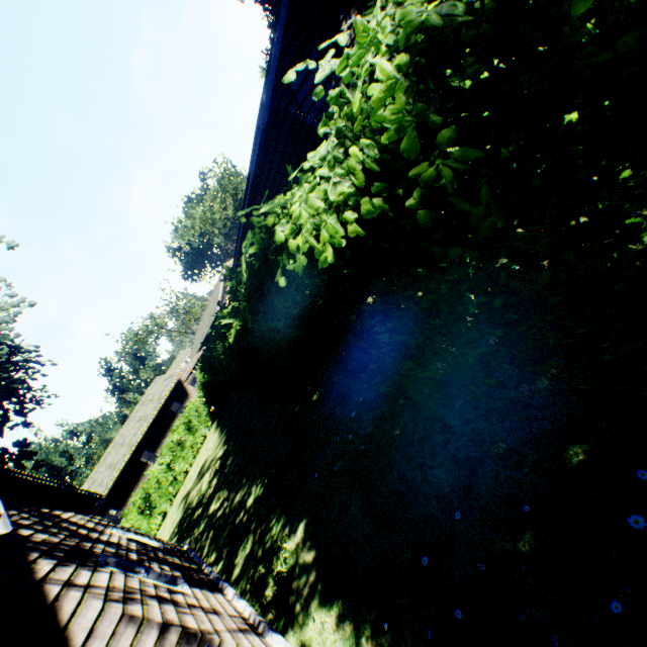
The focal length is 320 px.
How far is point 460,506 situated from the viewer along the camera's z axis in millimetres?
3205

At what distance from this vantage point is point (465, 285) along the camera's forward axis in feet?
6.63

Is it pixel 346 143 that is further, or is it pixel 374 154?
pixel 346 143

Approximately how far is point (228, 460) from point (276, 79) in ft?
43.4

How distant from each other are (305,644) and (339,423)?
3.18 m

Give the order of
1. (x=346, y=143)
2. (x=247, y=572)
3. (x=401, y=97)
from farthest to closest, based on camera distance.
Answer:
(x=247, y=572)
(x=346, y=143)
(x=401, y=97)

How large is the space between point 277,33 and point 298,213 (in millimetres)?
8633

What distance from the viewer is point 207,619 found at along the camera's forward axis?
4.41 metres

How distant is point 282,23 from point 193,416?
22.6 m

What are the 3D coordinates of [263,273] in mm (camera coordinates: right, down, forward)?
(-577, -480, 3104)

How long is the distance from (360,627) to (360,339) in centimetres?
312

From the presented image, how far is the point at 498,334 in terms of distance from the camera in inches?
84.0

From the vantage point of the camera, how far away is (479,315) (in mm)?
2363

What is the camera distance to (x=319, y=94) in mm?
1500

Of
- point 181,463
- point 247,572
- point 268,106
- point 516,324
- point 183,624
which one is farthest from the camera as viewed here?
point 181,463

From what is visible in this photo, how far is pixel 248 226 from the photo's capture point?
1727cm

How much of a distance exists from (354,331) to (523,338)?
5.70ft

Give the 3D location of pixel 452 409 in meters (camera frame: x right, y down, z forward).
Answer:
(1.58, 1.06, 3.97)

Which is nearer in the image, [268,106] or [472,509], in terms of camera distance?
[472,509]

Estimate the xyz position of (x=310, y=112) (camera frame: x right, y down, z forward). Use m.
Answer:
(-0.33, -5.43, 8.33)

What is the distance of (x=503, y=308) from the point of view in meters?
2.02

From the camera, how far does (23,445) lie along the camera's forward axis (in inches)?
736

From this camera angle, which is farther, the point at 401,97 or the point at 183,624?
the point at 183,624
